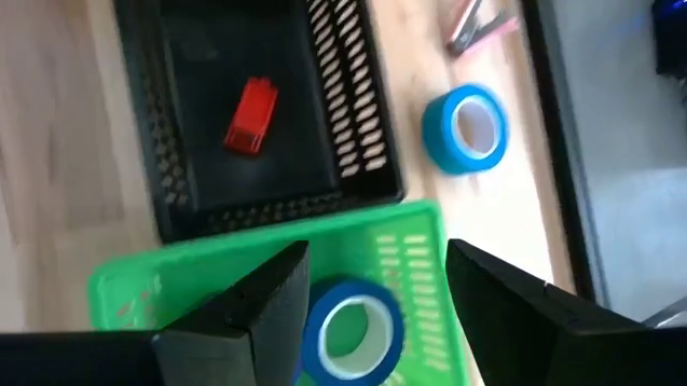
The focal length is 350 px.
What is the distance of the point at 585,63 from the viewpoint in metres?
1.770

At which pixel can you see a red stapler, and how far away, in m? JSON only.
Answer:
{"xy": [250, 115], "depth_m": 0.178}

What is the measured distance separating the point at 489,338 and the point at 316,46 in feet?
0.614

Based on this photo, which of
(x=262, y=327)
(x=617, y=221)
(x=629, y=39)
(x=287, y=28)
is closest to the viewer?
(x=262, y=327)

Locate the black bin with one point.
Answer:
[172,161]

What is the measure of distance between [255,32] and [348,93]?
67 millimetres

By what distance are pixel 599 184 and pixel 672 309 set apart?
86.5cm

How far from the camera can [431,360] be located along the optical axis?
19.2cm

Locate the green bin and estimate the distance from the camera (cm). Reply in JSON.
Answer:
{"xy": [140, 285], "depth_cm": 15.4}

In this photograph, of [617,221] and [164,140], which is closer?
[164,140]

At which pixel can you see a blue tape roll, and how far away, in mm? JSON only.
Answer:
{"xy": [349, 329], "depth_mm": 210}

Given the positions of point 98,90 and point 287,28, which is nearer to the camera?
point 98,90

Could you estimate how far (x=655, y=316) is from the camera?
5.877 feet

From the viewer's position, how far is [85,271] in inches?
6.47

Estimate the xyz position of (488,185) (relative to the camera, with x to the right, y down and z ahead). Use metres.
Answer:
(0.113, -0.006, 0.271)

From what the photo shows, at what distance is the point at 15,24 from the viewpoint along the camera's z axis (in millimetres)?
162

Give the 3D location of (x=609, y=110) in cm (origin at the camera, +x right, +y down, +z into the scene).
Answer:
(141.4, -43.8, 180.8)

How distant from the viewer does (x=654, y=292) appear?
1.815 meters

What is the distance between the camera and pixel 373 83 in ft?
0.586

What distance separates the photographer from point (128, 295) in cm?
13.9

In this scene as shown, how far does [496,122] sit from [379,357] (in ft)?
0.579
